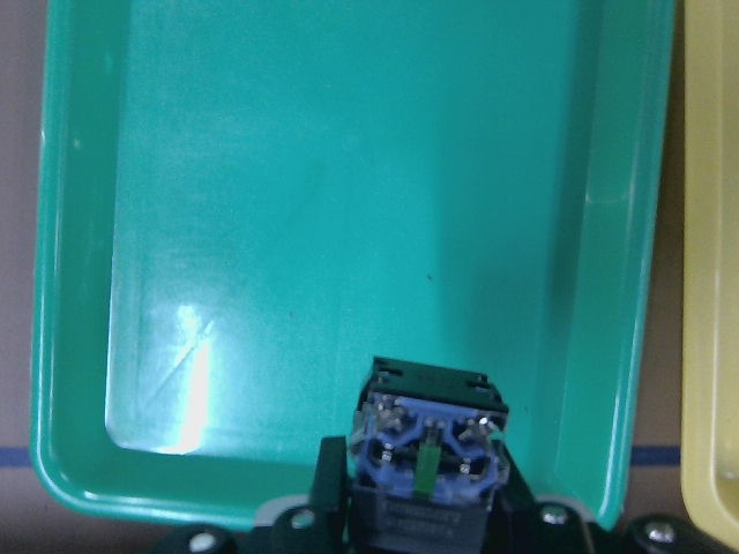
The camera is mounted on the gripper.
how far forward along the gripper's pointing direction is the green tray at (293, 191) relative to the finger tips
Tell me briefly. Still 0.091m.
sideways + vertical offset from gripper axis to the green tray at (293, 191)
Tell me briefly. Translate 0.047m to the left and 0.087m up.
